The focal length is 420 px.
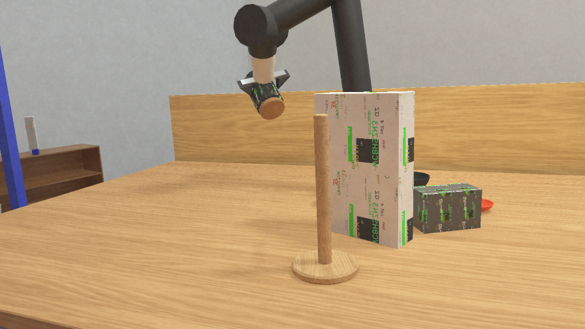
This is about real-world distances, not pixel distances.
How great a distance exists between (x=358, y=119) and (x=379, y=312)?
35.9 centimetres

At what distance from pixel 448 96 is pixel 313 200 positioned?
60.9 centimetres

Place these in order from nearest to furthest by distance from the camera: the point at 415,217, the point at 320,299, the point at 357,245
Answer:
the point at 320,299 < the point at 357,245 < the point at 415,217

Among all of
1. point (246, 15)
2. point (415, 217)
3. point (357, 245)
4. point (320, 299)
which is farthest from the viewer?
point (246, 15)

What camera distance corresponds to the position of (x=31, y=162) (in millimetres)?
2295

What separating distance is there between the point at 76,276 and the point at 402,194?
1.942 feet

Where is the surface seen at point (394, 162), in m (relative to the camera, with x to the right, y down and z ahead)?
(0.182, -0.003, 0.756)

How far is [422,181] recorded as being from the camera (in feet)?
3.74

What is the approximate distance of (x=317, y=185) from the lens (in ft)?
2.22

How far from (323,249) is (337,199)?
185mm

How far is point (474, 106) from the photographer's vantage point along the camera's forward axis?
53.14 inches

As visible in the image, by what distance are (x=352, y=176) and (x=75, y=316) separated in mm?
518

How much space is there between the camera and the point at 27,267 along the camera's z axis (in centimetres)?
77.1

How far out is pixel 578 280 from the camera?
2.098 ft

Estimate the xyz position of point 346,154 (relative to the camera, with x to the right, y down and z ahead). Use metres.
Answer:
(0.105, -0.020, 0.825)

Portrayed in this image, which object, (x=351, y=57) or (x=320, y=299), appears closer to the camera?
(x=320, y=299)

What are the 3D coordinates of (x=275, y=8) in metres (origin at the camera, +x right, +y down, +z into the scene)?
(-0.043, -0.388, 1.052)

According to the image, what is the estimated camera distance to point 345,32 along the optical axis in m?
1.07

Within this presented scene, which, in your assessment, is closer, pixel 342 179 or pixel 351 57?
pixel 342 179

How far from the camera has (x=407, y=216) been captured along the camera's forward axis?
795 mm

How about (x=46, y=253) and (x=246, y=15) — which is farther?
(x=246, y=15)

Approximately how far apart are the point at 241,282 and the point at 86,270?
29.2cm

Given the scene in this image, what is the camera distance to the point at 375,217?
805mm
